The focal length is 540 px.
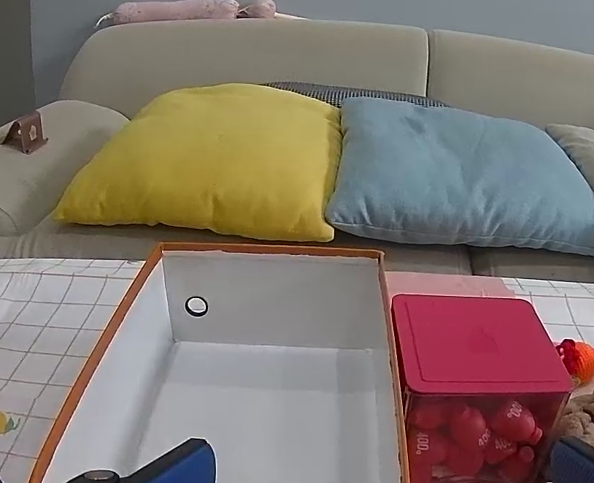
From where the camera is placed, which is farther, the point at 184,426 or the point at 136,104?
the point at 136,104

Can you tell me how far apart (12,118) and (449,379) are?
3.038 metres

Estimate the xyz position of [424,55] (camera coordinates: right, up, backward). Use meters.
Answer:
(0.315, 0.491, -1.341)

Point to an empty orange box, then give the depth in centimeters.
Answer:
(264, 396), 49.3 centimeters

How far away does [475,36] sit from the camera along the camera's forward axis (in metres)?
1.365

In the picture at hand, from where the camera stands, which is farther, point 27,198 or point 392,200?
point 27,198

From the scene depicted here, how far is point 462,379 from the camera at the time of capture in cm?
33.8

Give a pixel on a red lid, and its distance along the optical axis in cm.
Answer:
(472, 348), 36.9 cm

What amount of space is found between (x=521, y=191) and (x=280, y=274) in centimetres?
41.3

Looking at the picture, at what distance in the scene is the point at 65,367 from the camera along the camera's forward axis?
52.8 cm

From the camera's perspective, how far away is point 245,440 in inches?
17.40

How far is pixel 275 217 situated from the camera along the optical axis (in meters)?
0.739

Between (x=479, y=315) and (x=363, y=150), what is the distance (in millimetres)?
457

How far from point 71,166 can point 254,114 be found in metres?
0.425

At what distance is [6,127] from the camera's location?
107.5 centimetres

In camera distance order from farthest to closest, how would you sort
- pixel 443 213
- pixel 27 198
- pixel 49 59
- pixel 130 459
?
pixel 49 59
pixel 27 198
pixel 443 213
pixel 130 459

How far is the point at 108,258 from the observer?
30.43 inches

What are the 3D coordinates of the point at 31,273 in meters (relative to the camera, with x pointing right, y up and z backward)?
(-0.370, -0.033, -0.691)

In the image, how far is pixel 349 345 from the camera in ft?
1.807
